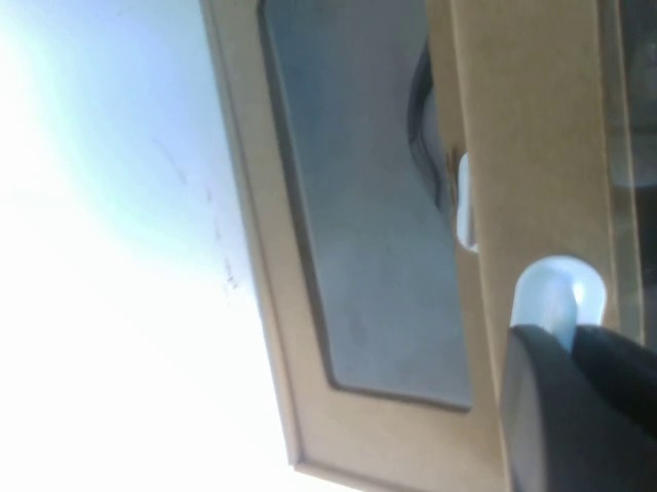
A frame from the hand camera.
### Find the distance between pixel (124, 350) and the camera.
A) 360 mm
B) 251 mm
B

### Of pixel (581, 417) and pixel (522, 52), which has the smaller depth?
A) pixel (522, 52)
B) pixel (581, 417)
B

### What's the straight distance from pixel (180, 116) over to pixel (482, 209)?
A) 121 mm
B) 183 mm
B

### Say the depth of pixel (482, 209).
A) 42 mm
B) 24 mm
C) 72 mm
D) 124 mm
D

### How far is it from pixel (522, 52) over to pixel (102, 427)?
A) 110 mm
B) 208 mm
B

### depth from camera for pixel (102, 427)
A) 474 mm
B) 923 mm
C) 244 mm
C

